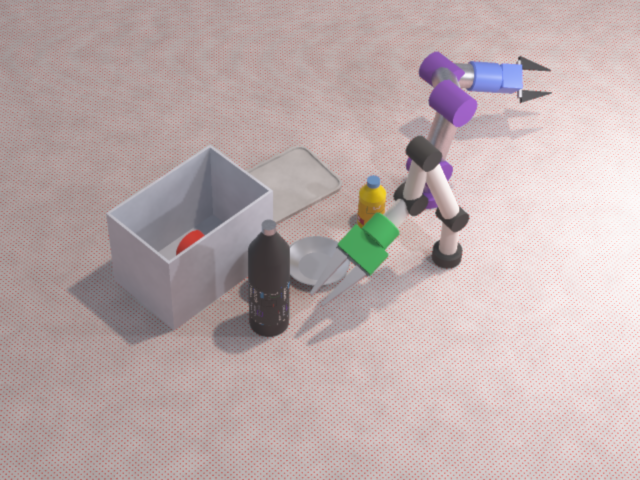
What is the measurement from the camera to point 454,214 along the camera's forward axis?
309.8 centimetres

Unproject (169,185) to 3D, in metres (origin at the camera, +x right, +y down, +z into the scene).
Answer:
(-0.331, -0.120, 3.118)

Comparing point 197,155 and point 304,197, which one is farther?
point 304,197

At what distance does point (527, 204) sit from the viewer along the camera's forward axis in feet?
11.04

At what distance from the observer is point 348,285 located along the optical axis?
3.00 meters

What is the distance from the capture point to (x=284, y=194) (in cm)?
336.3

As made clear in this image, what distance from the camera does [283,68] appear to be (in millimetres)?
3671

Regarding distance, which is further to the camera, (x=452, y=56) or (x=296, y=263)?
(x=452, y=56)

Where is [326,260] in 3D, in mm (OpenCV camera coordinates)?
(15, 47, 3225)

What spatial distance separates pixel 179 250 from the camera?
3.16m

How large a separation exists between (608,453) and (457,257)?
573mm

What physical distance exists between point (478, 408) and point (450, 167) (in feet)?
2.01

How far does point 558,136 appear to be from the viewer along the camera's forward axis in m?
3.52

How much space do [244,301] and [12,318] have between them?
507 mm

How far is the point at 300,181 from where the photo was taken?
11.132 feet

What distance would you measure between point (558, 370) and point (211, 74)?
4.010 feet
